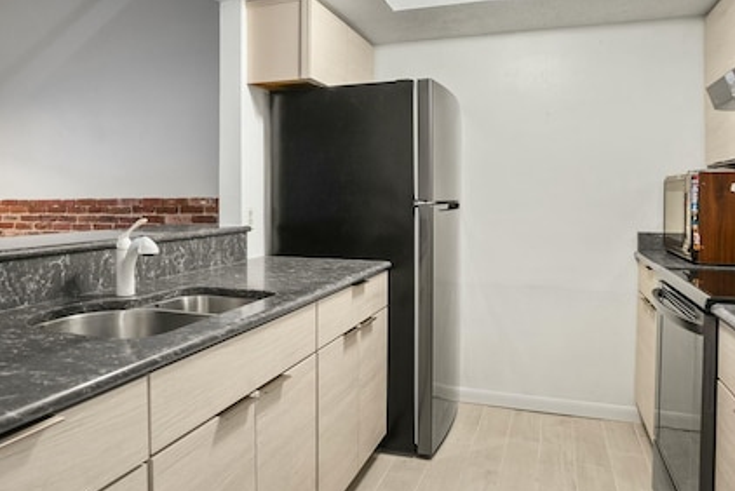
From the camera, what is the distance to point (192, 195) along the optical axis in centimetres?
324

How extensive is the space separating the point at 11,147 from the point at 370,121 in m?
2.76

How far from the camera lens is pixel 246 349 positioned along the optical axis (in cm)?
135

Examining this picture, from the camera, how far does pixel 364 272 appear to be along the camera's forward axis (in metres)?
2.21

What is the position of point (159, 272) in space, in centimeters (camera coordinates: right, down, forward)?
(-76, 10, 196)

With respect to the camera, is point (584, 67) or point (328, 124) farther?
point (584, 67)

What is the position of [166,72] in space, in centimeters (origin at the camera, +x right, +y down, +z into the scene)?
(-124, -107, 323)

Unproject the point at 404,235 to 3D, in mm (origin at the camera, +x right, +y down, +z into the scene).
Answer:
(161, -48, 2510)

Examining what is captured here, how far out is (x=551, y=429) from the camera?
3.03 metres

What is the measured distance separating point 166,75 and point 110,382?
2780 millimetres

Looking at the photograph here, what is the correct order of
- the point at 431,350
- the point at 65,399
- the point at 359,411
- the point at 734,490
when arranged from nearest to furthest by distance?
the point at 65,399 < the point at 734,490 < the point at 359,411 < the point at 431,350

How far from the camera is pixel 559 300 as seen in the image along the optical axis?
10.5ft

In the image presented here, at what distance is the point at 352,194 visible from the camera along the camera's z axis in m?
2.57

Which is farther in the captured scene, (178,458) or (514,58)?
(514,58)

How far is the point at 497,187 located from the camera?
323cm

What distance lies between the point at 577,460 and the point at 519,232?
119 centimetres

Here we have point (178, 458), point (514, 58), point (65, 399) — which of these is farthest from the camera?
point (514, 58)

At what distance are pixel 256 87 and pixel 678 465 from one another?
7.43 ft

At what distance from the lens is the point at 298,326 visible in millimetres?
1651

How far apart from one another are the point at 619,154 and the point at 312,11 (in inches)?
70.8

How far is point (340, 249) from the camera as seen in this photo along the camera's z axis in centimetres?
262

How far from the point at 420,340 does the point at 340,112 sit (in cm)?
112

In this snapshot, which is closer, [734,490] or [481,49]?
[734,490]
